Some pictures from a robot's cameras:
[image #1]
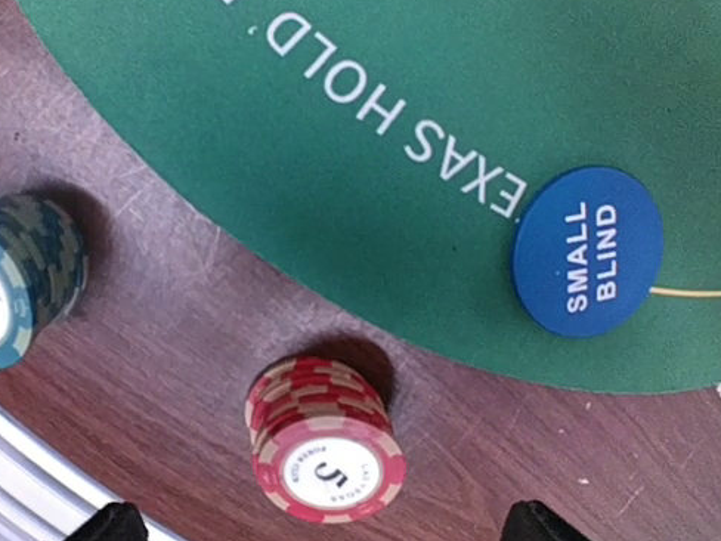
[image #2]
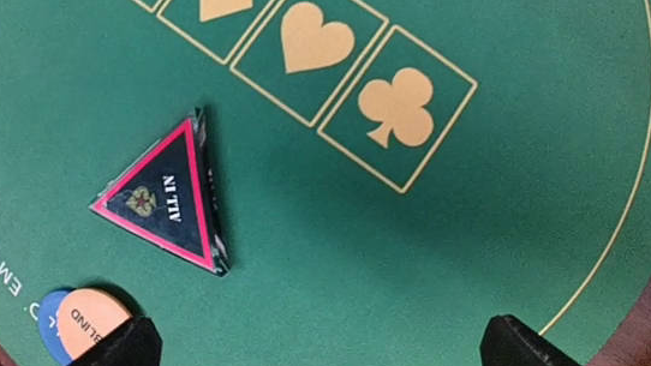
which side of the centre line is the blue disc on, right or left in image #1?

right

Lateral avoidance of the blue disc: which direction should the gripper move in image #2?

right

